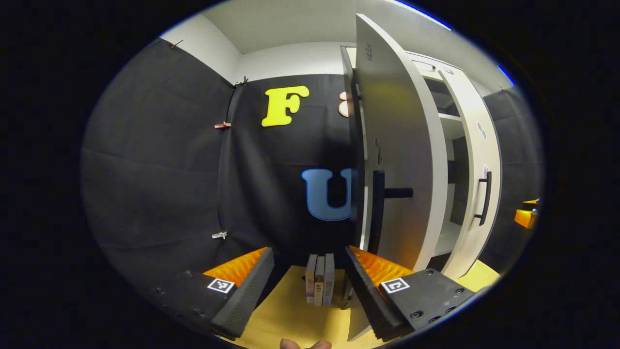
Q1. How far back from the lens is the spot at (320, 104)? No need to be exact.
A1. About 81cm.

Q2. Find out if the spot at (312, 145) is farther than 160cm from the camera
Reply YES or NO.
A2. NO.

Q3. What's the camera's distance to the spot at (206, 204)? No need to be exact.
A3. About 64cm.

Q4. How far is the spot at (332, 86) from me, looking through this camera? No need to be exact.
A4. About 81cm.

Q5. What depth would a depth sensor at the camera report for the spot at (346, 221)? No need to be exact.
A5. About 76cm.

